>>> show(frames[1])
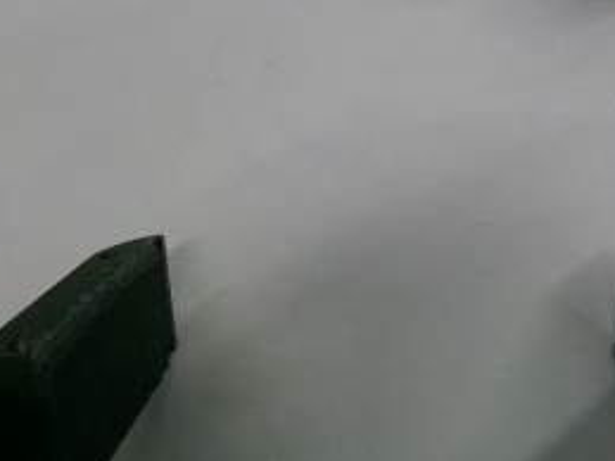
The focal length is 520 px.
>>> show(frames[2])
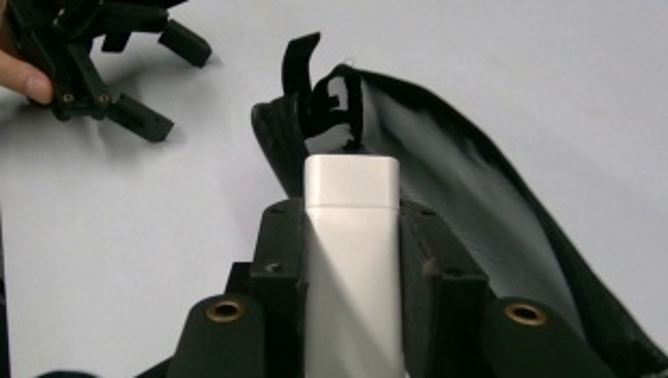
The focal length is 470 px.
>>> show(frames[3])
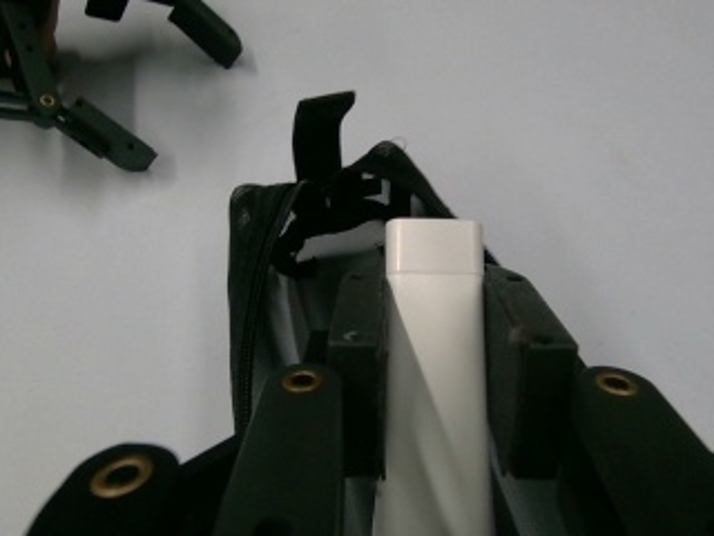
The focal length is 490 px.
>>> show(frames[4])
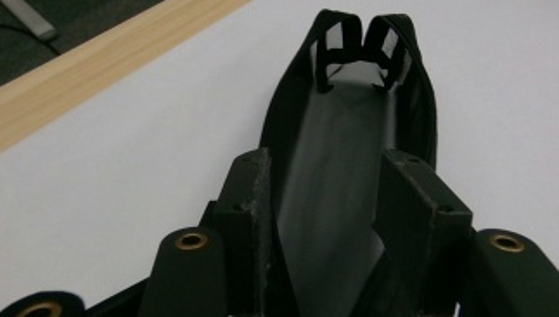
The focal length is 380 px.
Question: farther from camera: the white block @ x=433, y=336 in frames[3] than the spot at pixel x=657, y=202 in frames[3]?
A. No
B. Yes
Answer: A

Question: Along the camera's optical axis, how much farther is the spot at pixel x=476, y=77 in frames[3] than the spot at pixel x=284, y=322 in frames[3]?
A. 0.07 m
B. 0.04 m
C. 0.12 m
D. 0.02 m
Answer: A

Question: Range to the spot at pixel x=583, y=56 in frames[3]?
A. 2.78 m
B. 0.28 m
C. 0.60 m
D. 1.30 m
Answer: B

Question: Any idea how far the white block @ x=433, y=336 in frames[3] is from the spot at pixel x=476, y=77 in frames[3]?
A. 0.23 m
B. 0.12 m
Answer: A

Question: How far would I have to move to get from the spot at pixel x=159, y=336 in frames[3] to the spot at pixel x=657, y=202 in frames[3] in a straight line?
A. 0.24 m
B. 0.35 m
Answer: A

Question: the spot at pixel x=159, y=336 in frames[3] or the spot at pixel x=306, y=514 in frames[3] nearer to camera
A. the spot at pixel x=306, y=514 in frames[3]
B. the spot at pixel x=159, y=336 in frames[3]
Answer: A

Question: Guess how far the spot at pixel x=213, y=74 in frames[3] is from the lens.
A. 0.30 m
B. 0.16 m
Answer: A

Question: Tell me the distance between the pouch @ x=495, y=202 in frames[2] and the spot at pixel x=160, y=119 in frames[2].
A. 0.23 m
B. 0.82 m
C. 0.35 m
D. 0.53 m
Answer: A

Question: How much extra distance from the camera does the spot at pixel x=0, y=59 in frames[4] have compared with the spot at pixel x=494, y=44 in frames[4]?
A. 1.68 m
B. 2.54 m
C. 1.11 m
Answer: C

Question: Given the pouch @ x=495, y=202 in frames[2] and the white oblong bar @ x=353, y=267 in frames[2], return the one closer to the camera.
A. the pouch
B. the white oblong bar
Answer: B

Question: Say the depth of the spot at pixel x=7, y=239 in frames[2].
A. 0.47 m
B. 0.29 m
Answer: B

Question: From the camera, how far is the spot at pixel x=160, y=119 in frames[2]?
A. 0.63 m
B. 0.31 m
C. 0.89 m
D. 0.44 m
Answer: B

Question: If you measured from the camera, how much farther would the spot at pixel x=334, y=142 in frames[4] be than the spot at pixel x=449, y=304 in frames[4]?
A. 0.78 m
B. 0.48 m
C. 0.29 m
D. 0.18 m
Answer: D

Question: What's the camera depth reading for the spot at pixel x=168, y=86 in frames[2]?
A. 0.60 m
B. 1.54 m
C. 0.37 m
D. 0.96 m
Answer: C

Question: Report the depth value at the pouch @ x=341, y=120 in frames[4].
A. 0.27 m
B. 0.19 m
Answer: A

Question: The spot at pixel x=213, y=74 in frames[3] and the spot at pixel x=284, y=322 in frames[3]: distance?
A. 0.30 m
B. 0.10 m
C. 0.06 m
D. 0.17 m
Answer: D

